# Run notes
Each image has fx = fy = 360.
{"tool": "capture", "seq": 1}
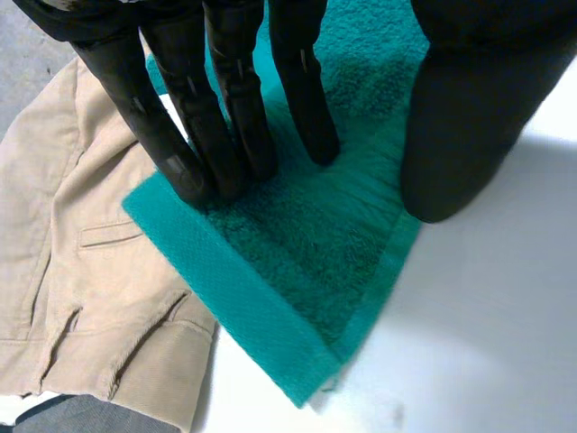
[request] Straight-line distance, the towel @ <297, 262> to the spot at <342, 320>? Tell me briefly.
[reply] Looks like 2.5 cm.
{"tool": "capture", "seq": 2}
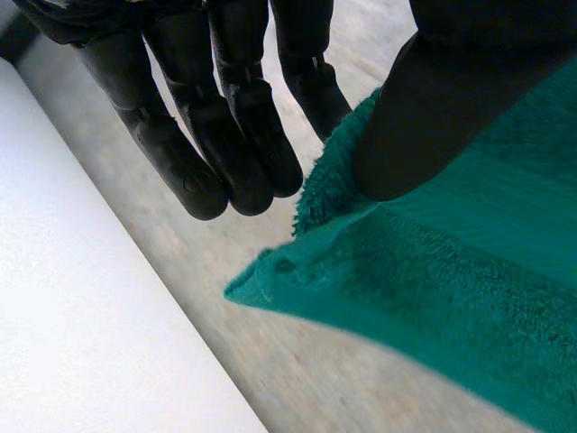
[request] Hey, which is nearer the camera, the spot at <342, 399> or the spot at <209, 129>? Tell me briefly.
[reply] the spot at <209, 129>
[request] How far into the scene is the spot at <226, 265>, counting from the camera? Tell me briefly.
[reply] About 62.6 cm.
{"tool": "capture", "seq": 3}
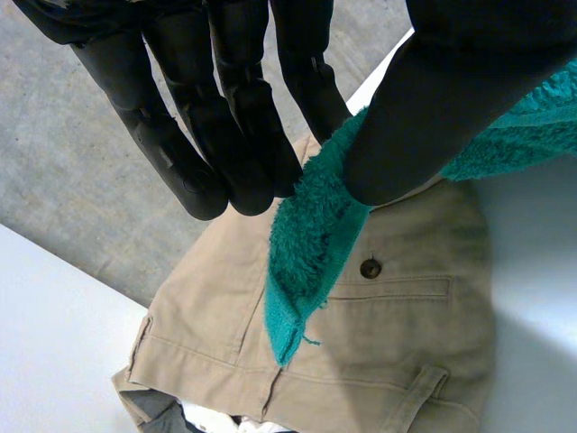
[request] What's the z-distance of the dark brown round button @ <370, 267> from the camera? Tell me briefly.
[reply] Around 27.3 cm.
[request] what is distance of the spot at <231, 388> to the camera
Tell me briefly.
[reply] It's 28.8 cm away.
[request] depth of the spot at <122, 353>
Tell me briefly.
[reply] Roughly 49.7 cm.
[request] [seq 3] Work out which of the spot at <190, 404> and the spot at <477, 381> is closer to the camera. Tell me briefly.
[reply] The spot at <477, 381> is nearer.
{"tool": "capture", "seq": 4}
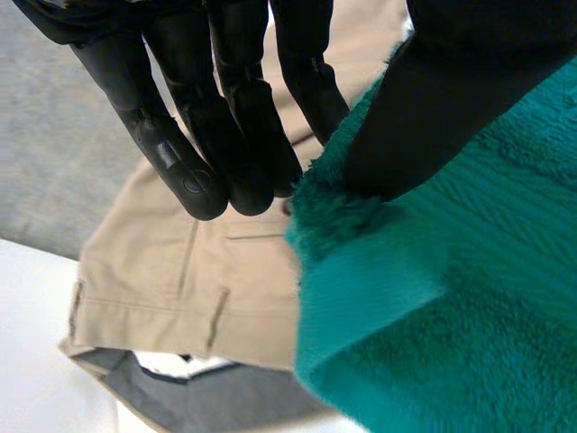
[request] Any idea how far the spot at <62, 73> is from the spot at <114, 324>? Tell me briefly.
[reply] Around 38.8 cm, point to point.
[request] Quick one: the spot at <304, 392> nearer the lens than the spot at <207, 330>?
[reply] Yes
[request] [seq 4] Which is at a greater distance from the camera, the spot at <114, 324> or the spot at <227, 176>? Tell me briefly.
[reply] The spot at <114, 324> is the farther one.
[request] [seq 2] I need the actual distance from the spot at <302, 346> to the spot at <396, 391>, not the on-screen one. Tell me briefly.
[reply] They're about 14.9 cm apart.
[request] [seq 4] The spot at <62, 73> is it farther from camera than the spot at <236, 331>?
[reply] Yes
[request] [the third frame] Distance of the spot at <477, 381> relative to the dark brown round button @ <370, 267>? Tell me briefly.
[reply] I'd say 11.0 cm.
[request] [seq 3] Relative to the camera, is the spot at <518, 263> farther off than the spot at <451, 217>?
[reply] No
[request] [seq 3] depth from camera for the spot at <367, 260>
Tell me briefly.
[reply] The depth is 27.8 cm.
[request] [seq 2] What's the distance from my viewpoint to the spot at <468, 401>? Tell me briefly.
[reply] Looks like 46.6 cm.
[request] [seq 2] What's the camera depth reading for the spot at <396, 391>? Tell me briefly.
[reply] It's about 50.0 cm away.
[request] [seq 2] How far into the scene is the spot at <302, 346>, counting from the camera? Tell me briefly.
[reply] Around 55.5 cm.
